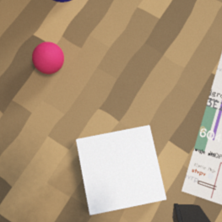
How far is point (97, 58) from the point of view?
0.394m

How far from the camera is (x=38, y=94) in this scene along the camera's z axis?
0.382 meters

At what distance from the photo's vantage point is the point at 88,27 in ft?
1.324

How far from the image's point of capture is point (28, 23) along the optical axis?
0.404m

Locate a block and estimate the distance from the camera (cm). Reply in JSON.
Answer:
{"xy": [120, 169], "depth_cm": 29.8}

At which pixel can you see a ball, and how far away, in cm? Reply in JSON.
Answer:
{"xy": [47, 57], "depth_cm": 36.0}
